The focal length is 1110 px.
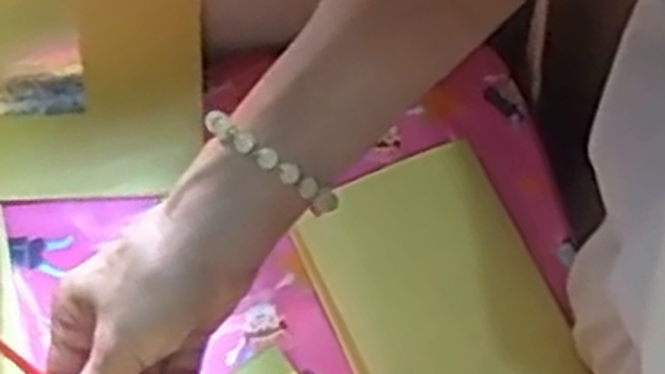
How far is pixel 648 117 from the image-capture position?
45.0 cm

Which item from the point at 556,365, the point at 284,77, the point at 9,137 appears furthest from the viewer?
the point at 9,137

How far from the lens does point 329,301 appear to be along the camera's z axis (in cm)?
60.2

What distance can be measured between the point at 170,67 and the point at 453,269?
8.15 inches

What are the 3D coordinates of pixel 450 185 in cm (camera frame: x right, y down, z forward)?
(6.7, -0.1, 63.0)

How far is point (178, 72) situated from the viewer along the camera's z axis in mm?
668

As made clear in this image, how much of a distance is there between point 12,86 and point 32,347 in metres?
0.151

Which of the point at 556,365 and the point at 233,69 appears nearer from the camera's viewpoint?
the point at 556,365

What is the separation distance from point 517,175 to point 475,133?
0.116 feet

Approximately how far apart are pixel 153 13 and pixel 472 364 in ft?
0.873

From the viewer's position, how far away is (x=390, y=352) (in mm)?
594

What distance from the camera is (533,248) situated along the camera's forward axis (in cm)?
63.7

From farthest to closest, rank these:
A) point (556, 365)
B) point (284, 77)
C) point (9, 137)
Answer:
point (9, 137) > point (556, 365) > point (284, 77)

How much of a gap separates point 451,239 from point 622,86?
17.4 cm

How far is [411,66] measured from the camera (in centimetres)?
43.5

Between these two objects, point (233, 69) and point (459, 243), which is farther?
point (233, 69)

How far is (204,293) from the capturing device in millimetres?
449

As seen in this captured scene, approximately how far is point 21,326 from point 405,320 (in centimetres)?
21.9

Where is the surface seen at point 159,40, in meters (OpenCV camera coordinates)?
(-0.101, -0.085, 0.650)

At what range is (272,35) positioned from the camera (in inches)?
26.80

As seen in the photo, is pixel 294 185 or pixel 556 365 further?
pixel 556 365

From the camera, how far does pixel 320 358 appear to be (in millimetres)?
609

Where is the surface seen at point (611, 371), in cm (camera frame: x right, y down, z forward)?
(12.9, 8.5, 50.9)
